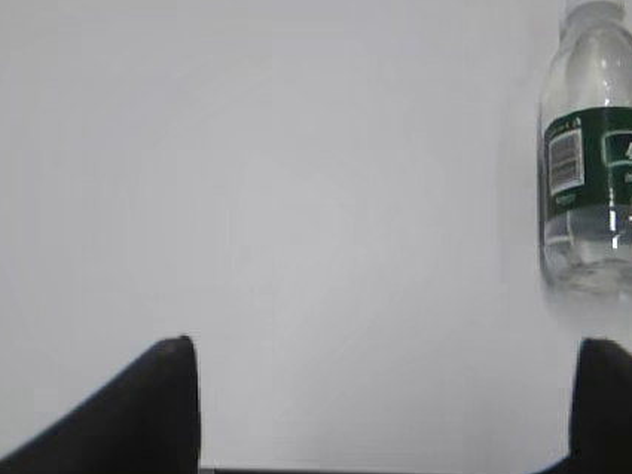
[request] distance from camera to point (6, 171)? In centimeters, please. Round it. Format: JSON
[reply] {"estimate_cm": 41}
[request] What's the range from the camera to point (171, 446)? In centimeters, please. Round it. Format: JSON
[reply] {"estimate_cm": 11}
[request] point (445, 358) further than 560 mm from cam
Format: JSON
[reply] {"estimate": false}
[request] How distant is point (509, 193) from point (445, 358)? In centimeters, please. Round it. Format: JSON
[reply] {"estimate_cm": 10}
